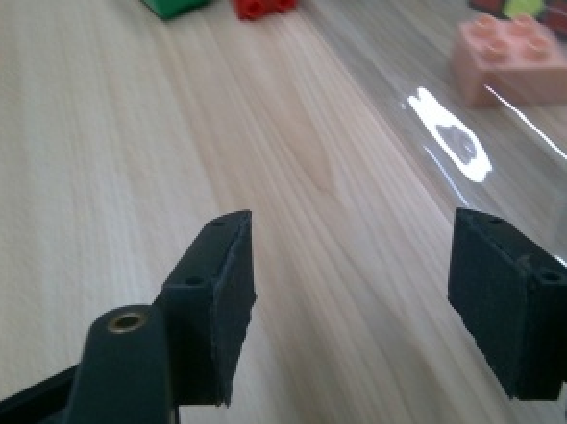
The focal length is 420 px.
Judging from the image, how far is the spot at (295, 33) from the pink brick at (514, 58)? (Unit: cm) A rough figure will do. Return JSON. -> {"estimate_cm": 10}
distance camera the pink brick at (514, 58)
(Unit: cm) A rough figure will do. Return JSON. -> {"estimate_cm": 15}
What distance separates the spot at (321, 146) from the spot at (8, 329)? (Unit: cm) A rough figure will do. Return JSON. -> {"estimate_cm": 12}
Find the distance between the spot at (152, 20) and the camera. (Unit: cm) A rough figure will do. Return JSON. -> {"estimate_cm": 22}
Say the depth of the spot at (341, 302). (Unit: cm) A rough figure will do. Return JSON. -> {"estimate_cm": 13}
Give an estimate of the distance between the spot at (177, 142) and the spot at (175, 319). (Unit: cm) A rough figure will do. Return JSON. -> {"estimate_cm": 11}
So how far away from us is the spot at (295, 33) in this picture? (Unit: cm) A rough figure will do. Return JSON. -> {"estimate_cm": 20}
